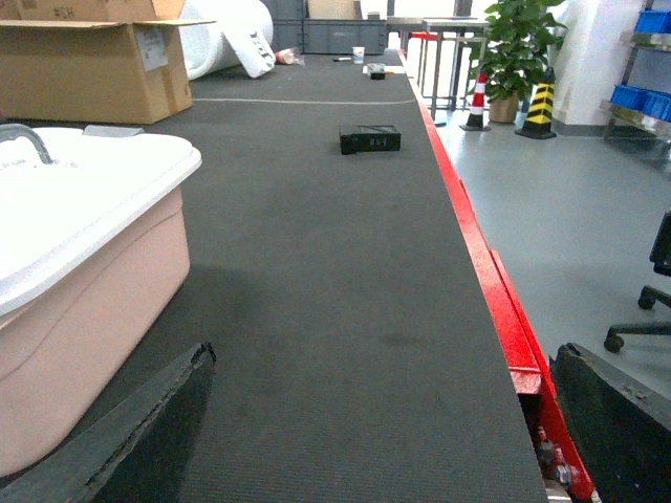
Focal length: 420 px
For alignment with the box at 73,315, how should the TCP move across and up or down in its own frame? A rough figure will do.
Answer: Move 8 inches to the left and 4 inches down.
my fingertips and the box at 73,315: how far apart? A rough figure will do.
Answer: Looks like 11 inches.
